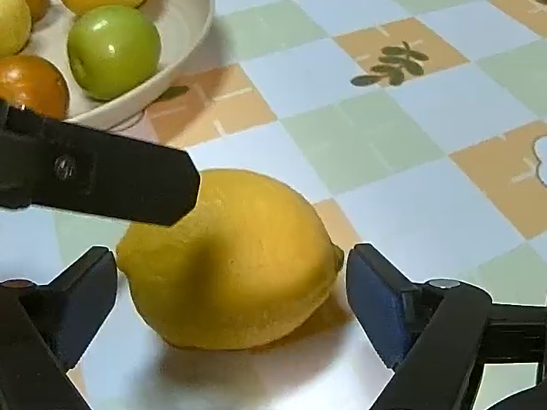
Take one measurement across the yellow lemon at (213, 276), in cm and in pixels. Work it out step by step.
Real size ~ 5.4 cm
Opposite edges: (150, 326), (310, 203)
Size in the image = sqrt((310 - 150)**2 + (326 - 203)**2) = 202 px
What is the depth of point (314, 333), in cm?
18.1
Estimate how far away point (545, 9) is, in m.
0.322
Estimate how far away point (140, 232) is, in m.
0.146
